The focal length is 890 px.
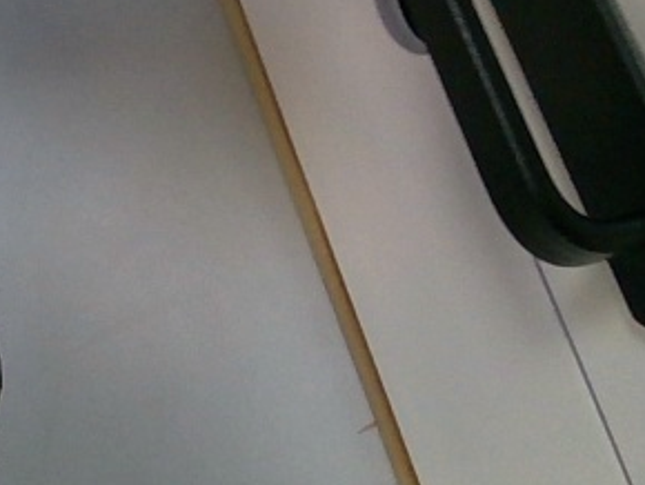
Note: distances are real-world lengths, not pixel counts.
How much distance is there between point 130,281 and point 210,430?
0.186 feet

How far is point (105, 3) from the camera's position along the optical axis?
32.7 centimetres

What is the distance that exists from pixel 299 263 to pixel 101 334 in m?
0.077

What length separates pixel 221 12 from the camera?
34.7 cm

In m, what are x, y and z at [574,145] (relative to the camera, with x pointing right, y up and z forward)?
(0.052, 0.020, 0.184)

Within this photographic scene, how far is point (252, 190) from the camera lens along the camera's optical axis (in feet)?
1.088

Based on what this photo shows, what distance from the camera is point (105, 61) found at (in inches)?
12.66

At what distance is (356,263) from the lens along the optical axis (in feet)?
1.012

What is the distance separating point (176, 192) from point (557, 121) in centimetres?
16.9

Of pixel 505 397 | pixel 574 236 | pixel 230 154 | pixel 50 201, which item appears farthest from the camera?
pixel 230 154

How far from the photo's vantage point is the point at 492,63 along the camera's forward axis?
0.178m

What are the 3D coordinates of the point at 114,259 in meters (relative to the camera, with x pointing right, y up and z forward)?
(-0.072, -0.005, 0.304)

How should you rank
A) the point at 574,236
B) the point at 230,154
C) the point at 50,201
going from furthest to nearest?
the point at 230,154
the point at 50,201
the point at 574,236

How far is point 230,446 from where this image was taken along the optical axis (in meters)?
0.304

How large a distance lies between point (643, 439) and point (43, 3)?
24.5 centimetres

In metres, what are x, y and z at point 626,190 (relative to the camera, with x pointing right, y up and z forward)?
(0.061, 0.011, 0.182)

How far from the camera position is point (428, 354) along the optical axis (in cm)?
28.5

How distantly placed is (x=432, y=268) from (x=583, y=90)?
0.096 meters

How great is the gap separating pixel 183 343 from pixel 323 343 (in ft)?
0.171

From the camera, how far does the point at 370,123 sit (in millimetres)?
278

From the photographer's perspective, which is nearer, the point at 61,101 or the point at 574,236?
the point at 574,236

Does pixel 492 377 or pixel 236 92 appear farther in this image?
pixel 236 92

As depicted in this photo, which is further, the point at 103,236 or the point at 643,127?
the point at 103,236
